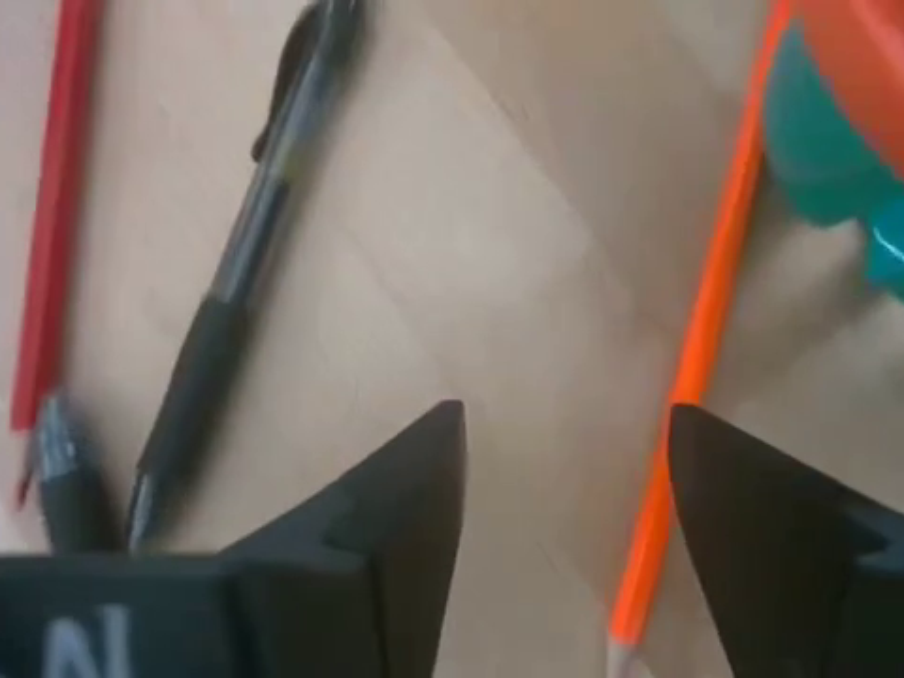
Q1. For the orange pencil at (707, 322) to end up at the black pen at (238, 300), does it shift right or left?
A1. Left.

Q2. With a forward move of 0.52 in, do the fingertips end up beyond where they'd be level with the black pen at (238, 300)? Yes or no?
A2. No.

